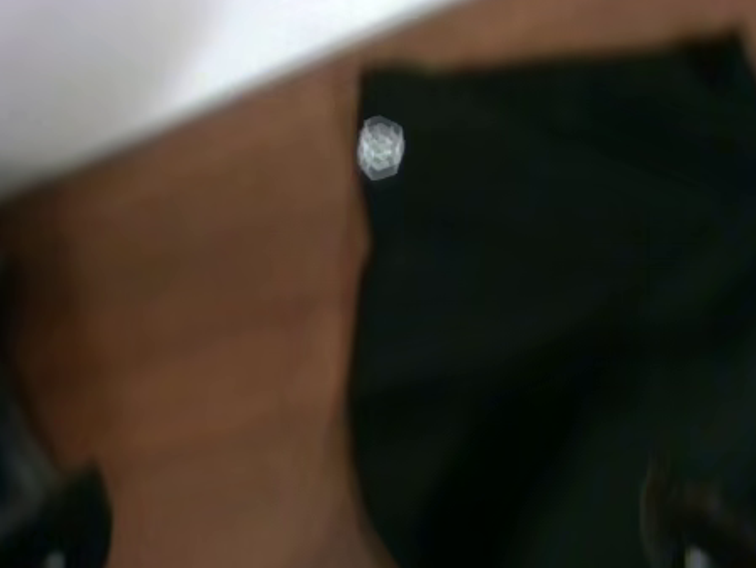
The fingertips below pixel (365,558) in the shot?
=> no
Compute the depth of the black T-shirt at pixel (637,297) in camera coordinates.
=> 7.8 in
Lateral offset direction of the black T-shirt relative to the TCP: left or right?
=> right
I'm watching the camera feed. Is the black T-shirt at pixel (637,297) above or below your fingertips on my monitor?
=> above
